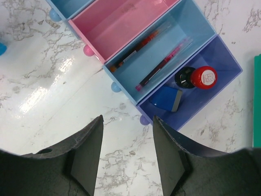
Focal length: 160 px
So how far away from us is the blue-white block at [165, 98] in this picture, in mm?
288mm.
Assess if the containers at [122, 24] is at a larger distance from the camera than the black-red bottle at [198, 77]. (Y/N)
Y
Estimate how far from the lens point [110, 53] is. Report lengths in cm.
The camera is 29.3cm from point [110, 53].
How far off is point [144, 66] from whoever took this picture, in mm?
Depth: 302mm.
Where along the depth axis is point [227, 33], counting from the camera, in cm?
31.9cm, roughly.
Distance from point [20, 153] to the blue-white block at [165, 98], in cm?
Looks like 28.8cm.
